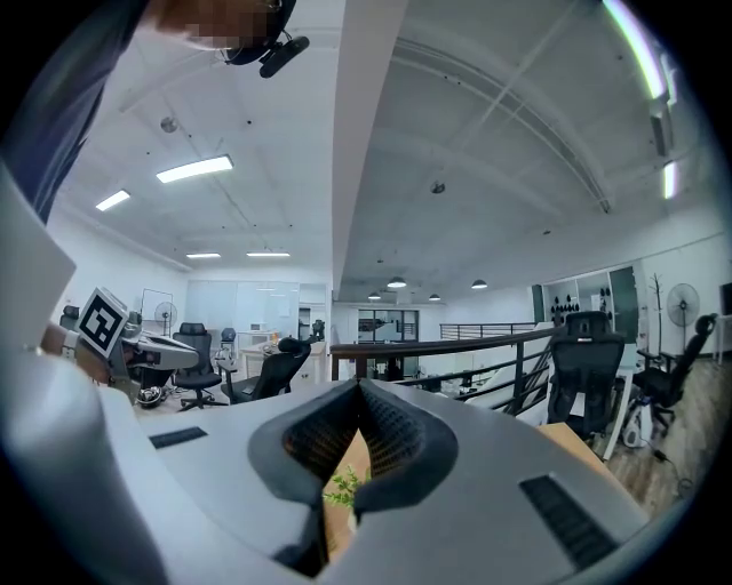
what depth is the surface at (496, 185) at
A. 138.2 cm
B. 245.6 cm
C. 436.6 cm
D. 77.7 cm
B
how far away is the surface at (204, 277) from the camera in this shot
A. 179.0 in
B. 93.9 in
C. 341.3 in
A
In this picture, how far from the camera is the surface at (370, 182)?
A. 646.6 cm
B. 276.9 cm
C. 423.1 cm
B
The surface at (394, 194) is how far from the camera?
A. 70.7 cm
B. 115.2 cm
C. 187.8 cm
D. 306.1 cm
D
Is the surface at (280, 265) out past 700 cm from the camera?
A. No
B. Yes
A
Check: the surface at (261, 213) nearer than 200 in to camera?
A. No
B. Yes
B
